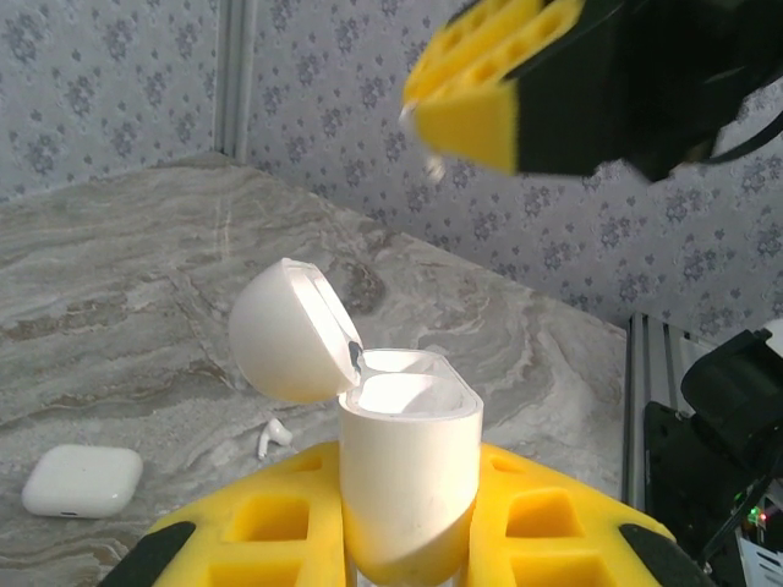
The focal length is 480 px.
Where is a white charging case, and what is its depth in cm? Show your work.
Position in the image: (77, 482)
Opposite edges: (80, 516), (84, 445)
Size in pixels = √((84 - 80)² + (516 - 445)²) = 71 px
Actual size ≈ 4.3 cm
Distance = focal length · actual size / size in pixels = 480 · 4.3 / 71 = 29.1 cm
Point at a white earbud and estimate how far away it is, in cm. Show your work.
Position in the image: (275, 433)
Opposite edges: (257, 454), (284, 428)
Size in pixels = √((284 - 257)² + (454 - 428)²) = 37 px
Actual size ≈ 2.7 cm
Distance = focal length · actual size / size in pixels = 480 · 2.7 / 37 = 35.0 cm
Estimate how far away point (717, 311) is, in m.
0.654
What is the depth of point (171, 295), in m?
0.478
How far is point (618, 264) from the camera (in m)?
0.684
